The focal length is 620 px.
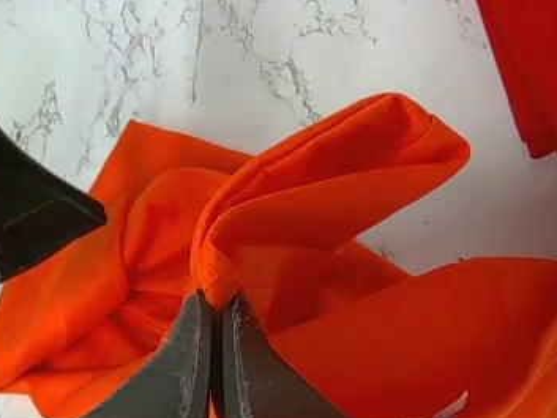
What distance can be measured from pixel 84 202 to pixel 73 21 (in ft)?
0.833

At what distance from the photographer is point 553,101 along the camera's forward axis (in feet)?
0.761

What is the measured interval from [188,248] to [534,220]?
180 millimetres

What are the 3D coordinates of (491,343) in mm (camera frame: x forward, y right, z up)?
(236, 79, -50)

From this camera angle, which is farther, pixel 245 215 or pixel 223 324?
pixel 245 215

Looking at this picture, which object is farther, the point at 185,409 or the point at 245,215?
the point at 245,215

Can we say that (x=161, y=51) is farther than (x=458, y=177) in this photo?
Yes

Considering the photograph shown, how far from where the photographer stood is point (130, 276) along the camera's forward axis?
360 mm

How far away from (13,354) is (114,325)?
70 mm

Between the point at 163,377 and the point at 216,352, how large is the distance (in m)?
0.026

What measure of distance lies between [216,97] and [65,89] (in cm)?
15.8

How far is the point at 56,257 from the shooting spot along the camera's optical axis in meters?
0.393

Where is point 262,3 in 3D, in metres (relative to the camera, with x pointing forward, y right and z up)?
(0.413, -0.011, 0.136)

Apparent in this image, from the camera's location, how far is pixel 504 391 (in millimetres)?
232

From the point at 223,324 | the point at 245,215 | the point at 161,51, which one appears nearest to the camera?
the point at 223,324

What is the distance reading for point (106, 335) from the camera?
37.2cm

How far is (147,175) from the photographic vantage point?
0.400 m

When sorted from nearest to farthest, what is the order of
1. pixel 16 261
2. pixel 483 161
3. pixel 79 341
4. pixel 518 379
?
pixel 518 379
pixel 16 261
pixel 483 161
pixel 79 341

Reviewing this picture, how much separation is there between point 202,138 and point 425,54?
14.7 cm

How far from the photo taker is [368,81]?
35.6 cm

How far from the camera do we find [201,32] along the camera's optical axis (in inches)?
17.07

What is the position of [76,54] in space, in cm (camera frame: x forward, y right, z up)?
(49.7, -16.6, 12.7)

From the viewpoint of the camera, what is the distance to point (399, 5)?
36.1 cm
